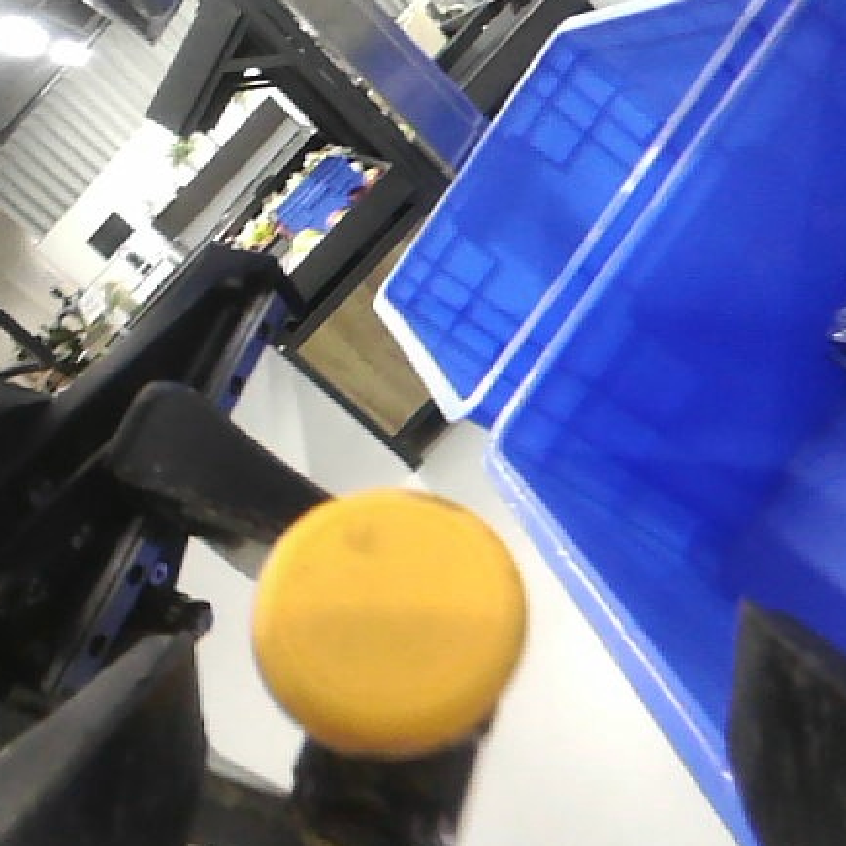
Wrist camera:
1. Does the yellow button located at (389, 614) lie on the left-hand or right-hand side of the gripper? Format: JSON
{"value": "left"}
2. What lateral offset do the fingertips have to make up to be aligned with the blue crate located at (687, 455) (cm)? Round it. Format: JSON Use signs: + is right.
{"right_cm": 13}
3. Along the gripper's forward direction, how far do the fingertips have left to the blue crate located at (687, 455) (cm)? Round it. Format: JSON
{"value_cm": 40}
